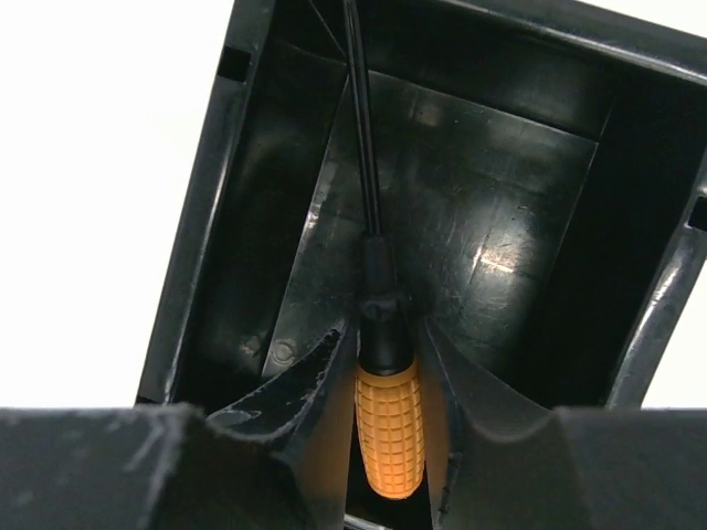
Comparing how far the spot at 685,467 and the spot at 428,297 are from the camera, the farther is the spot at 428,297.
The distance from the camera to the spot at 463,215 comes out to 18.1 centimetres.
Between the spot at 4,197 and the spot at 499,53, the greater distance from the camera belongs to the spot at 4,197.
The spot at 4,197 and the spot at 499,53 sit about 20.9 centimetres from each other.
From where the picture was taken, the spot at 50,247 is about 21.3 centimetres away.
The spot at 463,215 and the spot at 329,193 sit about 5.3 centimetres from each other.
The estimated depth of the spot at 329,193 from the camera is 18.9 centimetres.
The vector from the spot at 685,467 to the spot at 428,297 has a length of 15.9 centimetres.
